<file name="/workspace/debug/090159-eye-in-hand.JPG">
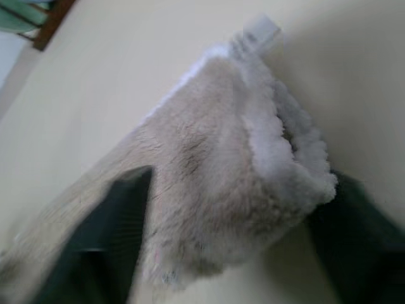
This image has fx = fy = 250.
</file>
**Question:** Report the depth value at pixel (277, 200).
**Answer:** approximately 0.066 m

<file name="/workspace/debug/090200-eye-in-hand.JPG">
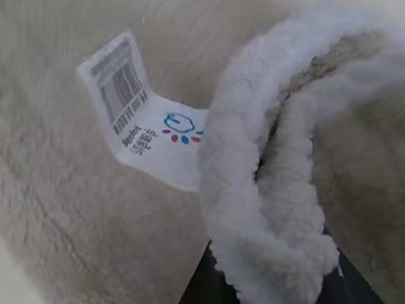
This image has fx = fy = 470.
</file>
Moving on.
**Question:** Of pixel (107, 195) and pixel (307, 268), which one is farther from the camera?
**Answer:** pixel (107, 195)

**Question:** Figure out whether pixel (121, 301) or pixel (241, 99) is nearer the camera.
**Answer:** pixel (241, 99)

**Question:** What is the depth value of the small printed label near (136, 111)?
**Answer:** approximately 0.115 m

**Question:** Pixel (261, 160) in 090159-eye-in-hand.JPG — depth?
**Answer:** approximately 0.068 m

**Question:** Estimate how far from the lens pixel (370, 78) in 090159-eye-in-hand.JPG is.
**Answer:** approximately 0.092 m

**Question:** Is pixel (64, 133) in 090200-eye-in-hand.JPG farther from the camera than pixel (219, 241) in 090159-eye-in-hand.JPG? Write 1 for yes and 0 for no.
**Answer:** 1

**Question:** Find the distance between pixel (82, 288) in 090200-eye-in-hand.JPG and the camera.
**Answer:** approximately 0.098 m

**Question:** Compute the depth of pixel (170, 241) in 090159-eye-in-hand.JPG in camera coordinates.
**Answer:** approximately 0.098 m

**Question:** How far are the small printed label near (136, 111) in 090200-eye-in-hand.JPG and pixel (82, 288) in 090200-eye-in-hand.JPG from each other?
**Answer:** approximately 0.043 m

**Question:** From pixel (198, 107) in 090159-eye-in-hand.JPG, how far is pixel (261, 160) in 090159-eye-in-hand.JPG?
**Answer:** approximately 0.057 m

